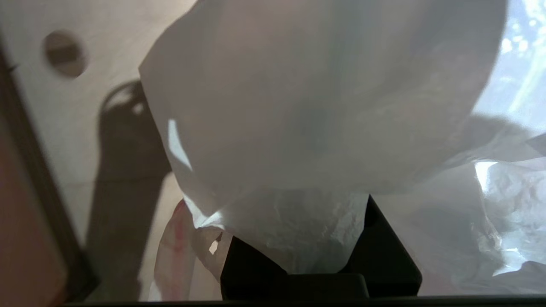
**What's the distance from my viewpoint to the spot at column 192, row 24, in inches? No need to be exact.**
14 inches

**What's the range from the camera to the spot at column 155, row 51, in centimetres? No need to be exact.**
39 centimetres

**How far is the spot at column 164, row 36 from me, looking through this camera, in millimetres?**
378 millimetres

